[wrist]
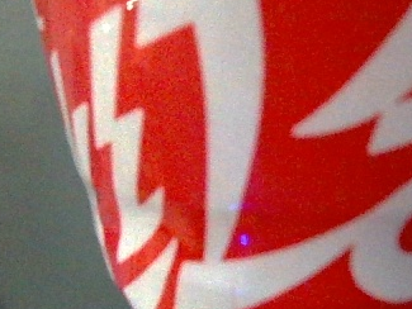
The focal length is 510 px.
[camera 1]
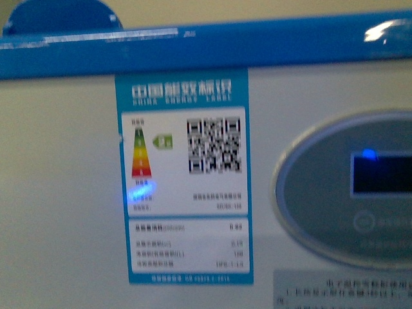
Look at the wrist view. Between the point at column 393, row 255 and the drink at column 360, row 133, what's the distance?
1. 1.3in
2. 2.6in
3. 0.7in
3
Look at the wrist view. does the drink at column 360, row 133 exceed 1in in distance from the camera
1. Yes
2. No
1
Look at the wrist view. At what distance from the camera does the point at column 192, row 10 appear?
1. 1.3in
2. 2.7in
2
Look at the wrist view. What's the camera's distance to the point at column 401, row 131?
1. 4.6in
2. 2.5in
2
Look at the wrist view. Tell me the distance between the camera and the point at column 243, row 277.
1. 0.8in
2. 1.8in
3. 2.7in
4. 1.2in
3
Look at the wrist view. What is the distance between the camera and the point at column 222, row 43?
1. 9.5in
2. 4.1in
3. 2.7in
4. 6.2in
3
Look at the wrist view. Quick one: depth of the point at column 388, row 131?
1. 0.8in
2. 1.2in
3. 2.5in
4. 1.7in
3
